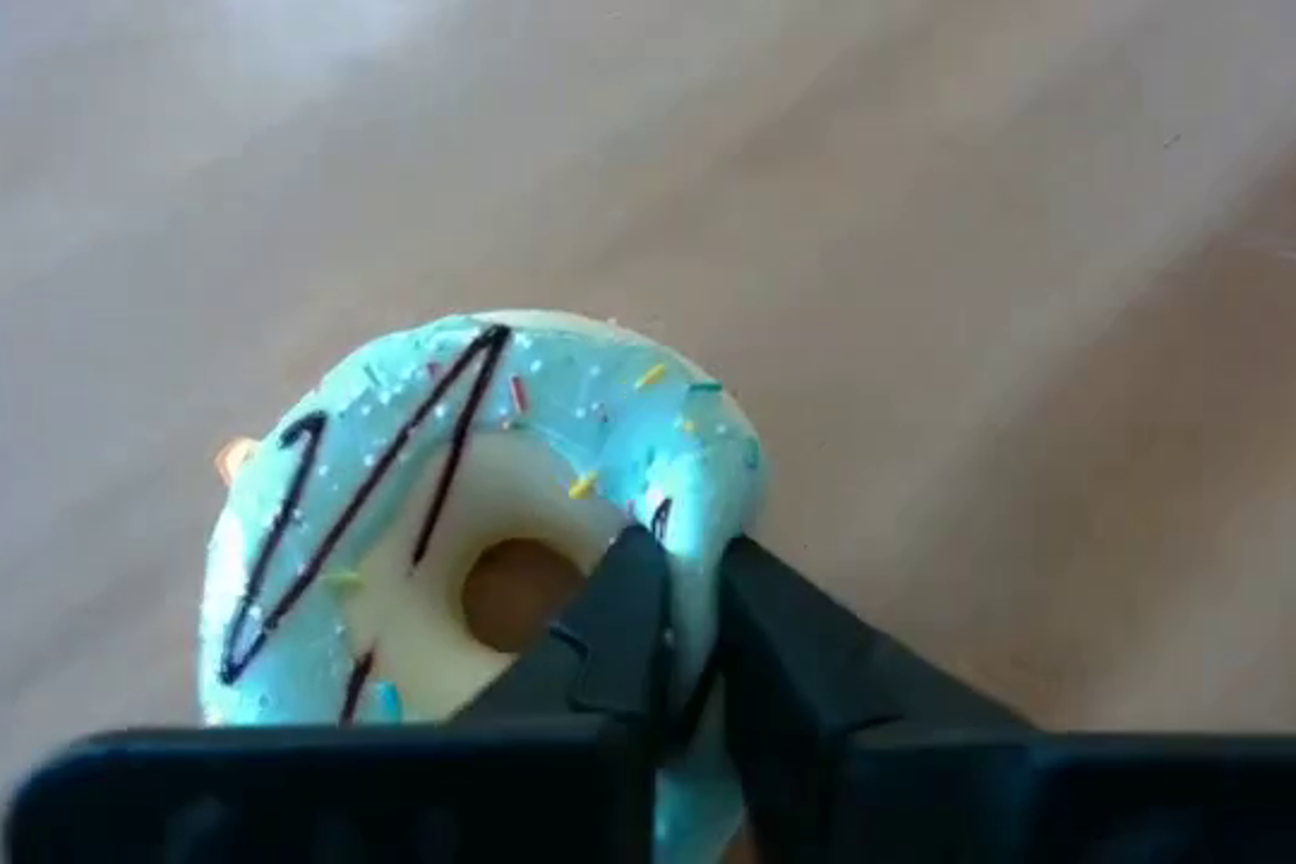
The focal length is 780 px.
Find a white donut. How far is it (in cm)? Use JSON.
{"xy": [507, 423], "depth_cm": 10.6}
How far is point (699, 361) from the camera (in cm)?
14.2
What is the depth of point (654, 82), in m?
0.16
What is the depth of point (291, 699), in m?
0.10
